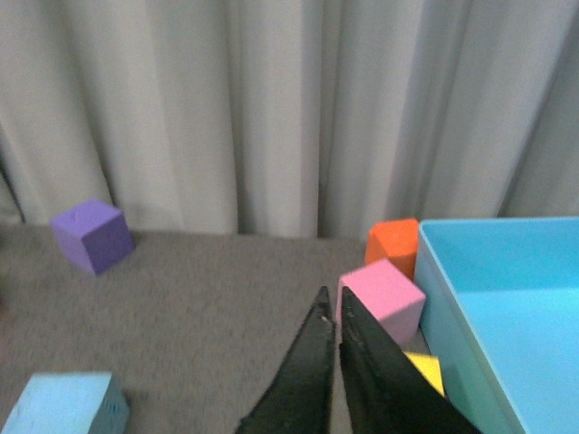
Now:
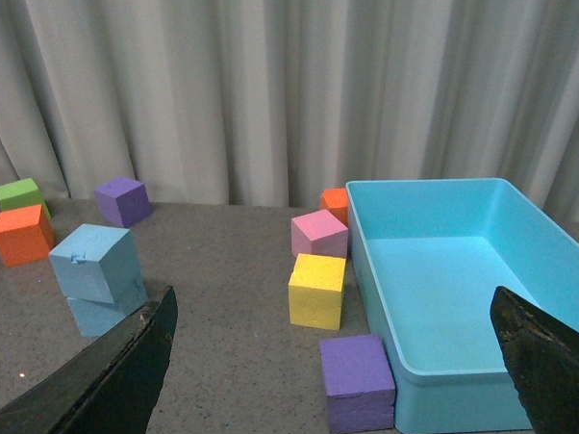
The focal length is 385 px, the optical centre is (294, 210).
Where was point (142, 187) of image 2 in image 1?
[120, 216]
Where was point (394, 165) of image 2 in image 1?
[462, 188]
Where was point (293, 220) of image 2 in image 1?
[344, 281]
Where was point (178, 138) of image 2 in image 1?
[170, 148]
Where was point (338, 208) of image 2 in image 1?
[401, 256]
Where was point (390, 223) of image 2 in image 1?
[469, 273]
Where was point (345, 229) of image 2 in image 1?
[421, 295]
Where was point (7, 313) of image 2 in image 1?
out of view
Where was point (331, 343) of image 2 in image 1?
out of view
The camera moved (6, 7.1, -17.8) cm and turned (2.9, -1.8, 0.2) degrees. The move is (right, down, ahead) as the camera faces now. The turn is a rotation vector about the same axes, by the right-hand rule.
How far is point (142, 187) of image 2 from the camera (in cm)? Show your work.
Same point in image 1: (120, 216)
Lens distortion: small
Without the rotation = (120, 216) rotated by (-2.9, 1.8, -0.2) degrees = (134, 236)
Disparity in y = 236 - 187 = 49 px
Pixels from centre = 236 - 210 = 26 px
Depth = (focal length * move down - pixels from centre * move ahead) / disparity = (385 * 7.1 - 26 * (-17.8)) / 49 = (2733.5 - (-462.8)) / 49 = 3196.3 / 49 = 65.2 cm
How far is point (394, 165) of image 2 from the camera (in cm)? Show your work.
Same point in image 1: (462, 188)
Lens distortion: small
Without the rotation = (462, 188) rotated by (-2.9, 1.8, -0.2) degrees = (476, 207)
Disparity in x = 476 - 394 = 82 px
Pixels from centre = 476 - 294 = 182 px
Depth = (focal length * move right - pixels from centre * move ahead) / disparity = (385 * 6 - 182 * (-17.8)) / 82 = (2310 - (-3239.6)) / 82 = 5549.6 / 82 = 67.7 cm
